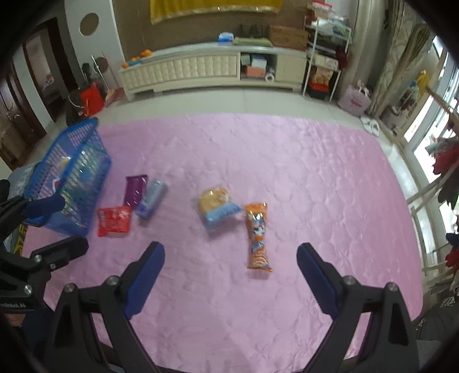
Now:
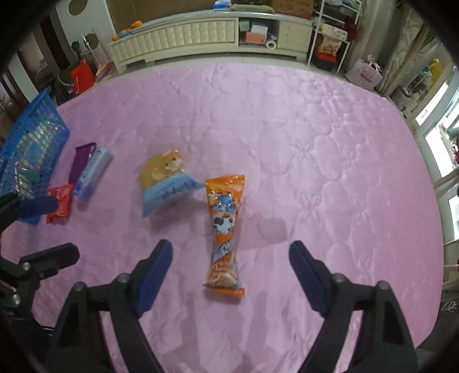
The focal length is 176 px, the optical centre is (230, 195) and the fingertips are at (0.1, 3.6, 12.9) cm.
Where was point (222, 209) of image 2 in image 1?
[257, 222]
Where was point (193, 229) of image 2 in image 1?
[237, 236]
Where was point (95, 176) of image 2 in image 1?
[156, 202]
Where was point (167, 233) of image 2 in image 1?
[221, 240]
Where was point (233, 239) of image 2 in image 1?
[262, 240]
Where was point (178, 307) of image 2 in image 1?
[229, 286]
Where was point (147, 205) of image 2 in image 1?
[210, 222]
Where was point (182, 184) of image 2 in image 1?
[232, 209]
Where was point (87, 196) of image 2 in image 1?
[149, 216]
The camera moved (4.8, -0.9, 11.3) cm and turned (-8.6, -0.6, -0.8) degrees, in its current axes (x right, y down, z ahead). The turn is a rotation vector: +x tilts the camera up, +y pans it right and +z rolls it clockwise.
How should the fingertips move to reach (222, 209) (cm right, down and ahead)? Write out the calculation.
Match in image 1: (257, 222)
Lens distortion: small
Without the rotation = (257, 222) rotated by (8.6, 0.6, 0.8) degrees = (258, 196)
Parallax in x = 258 - 222 = 36 px
Pixels from centre = 258 - 230 = 28 px
Depth = (focal length * move right - pixels from centre * move ahead) / parallax = (176 * 4.8 - 28 * 11.3) / 36 = (844.8 - 316.4) / 36 = 528.4 / 36 = 14.7 cm
Right of the camera = (x - centre x) * depth / focal length = (222 - 230) * 14.7 / 176 = -0.7 cm
Down from the camera = (y - centre y) * depth / focal length = (209 - 195) * 14.7 / 176 = 1.2 cm
From the fingertips = (right, down, depth) - fingertips = (-0.7, 1.2, 14.7) - (0.1, 3.6, 12.9) = (-0.8, -2.4, 1.8) cm
Between the fingers? no
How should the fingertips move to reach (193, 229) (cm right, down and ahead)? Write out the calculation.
Match in image 1: (237, 236)
Lens distortion: small
Without the rotation = (237, 236) rotated by (8.6, 0.6, 0.8) degrees = (238, 209)
Parallax in x = 238 - 193 = 45 px
Pixels from centre = 238 - 230 = 8 px
Depth = (focal length * move right - pixels from centre * move ahead) / parallax = (176 * 4.8 - 8 * 11.3) / 45 = (844.8 - 90.4) / 45 = 754.4 / 45 = 16.8 cm
Right of the camera ~ -3.7 cm
Down from the camera ~ 3.4 cm
From the fingertips = (right, down, depth) - fingertips = (-3.7, 3.4, 16.8) - (0.1, 3.6, 12.9) = (-3.8, -0.2, 3.9) cm
Between the fingers? no
